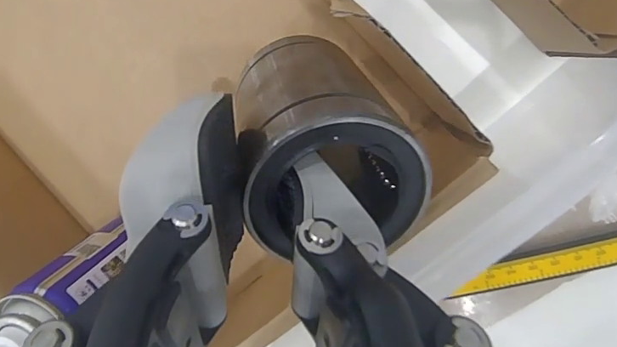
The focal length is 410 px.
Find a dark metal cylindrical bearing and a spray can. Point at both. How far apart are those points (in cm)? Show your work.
Dark metal cylindrical bearing: pixel (301, 96), depth ≈ 12.1 cm
Spray can: pixel (82, 270), depth ≈ 18.0 cm
Difference in the image plane ≈ 11.7 cm
Depth difference = 18.0 - 12.1 = 5.9 cm
Distance = √(difference in the image plane² + depth difference²) = √(11.7² + 5.9²) = 13.1 cm
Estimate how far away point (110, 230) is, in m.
0.217
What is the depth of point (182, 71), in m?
0.223
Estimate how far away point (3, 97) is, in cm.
25.5
